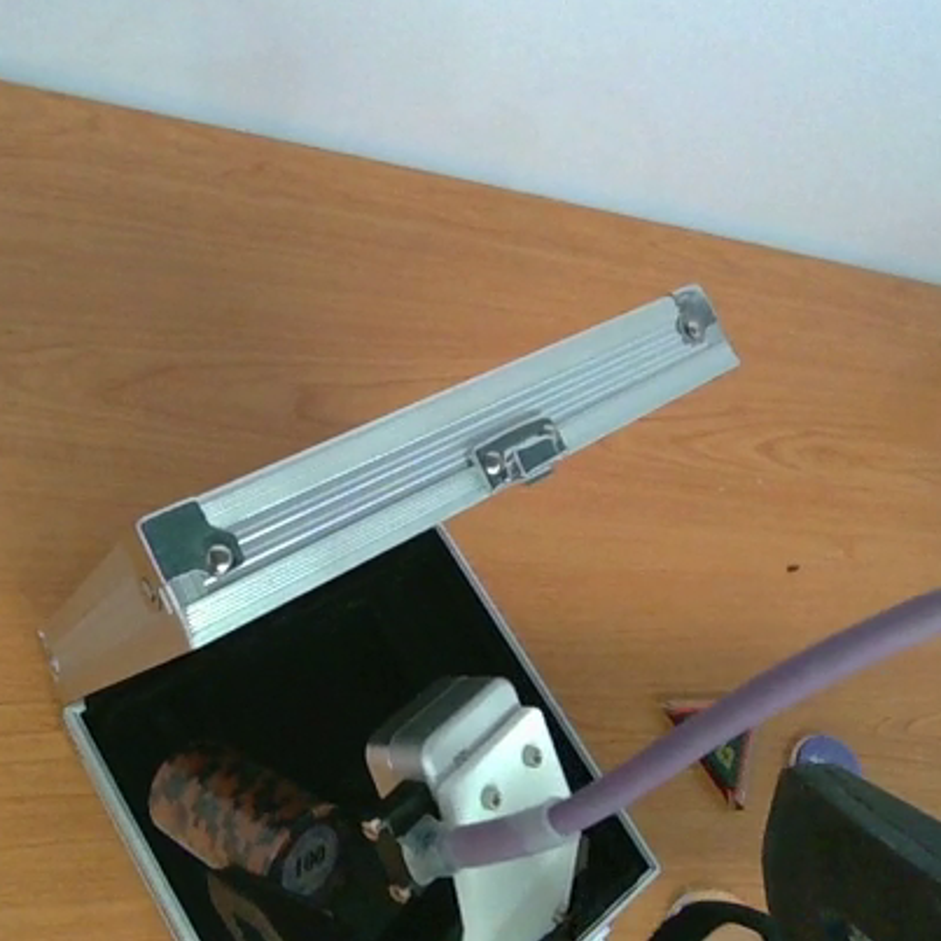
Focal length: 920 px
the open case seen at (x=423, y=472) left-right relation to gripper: right
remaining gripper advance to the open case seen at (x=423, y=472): 13.8 centimeters
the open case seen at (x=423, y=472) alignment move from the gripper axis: right 1.3 centimeters / down 2.1 centimeters
